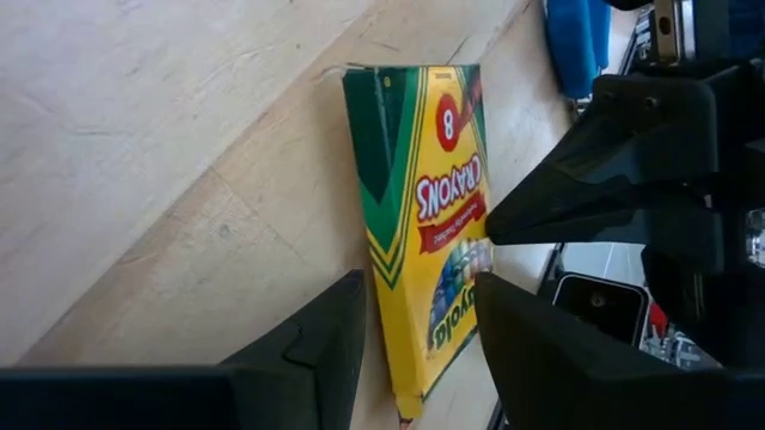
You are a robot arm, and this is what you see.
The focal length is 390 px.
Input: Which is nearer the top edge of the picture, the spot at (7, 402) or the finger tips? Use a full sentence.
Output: The finger tips are nearer the top of the picture than the spot at (7, 402).
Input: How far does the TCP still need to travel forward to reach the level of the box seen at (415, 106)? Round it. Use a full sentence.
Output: For the fingertips to be even with the box seen at (415, 106), the arm must advance 2 centimetres.
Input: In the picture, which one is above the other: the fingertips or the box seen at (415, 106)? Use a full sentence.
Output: The box seen at (415, 106) appears above the fingertips in the picture.
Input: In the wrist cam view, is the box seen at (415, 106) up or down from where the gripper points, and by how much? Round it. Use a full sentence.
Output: In the eye-in-hand camera, the up/down gap between the gripper's aim and the box seen at (415, 106) is 5 centimetres up.
